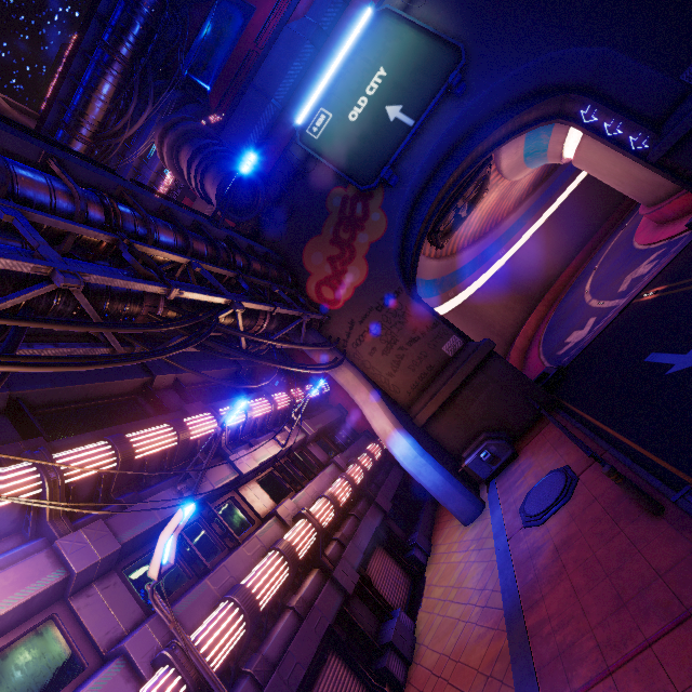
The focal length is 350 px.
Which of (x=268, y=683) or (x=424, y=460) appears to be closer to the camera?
(x=268, y=683)

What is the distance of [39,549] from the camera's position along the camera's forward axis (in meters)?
6.57

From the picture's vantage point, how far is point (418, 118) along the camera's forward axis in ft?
54.9

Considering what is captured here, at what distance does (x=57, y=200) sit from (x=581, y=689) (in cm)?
1359

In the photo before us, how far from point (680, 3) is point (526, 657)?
23271mm

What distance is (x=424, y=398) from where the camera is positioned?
1719cm

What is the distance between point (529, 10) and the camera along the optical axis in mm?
15703

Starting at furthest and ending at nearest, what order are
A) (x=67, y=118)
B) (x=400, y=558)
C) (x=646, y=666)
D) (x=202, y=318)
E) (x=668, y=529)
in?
(x=67, y=118), (x=400, y=558), (x=202, y=318), (x=668, y=529), (x=646, y=666)

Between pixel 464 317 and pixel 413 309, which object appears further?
pixel 464 317

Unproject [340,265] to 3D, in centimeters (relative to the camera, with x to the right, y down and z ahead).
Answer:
(-32, -438, 1881)

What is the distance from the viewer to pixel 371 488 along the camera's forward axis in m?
16.2

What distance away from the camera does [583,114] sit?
18.6 meters

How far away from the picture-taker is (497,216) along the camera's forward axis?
42750 mm

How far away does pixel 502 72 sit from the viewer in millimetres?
16094

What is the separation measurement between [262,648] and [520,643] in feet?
17.9

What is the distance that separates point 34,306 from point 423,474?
12751 millimetres

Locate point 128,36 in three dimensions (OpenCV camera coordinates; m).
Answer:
(-19.30, -27.45, 30.66)

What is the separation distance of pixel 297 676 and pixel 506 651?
436 centimetres

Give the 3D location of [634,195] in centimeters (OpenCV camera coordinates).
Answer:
(2040, -1068, 2450)

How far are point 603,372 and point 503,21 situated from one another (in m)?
16.6

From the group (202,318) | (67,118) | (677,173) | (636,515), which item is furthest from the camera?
(67,118)

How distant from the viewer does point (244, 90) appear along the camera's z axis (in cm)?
2295
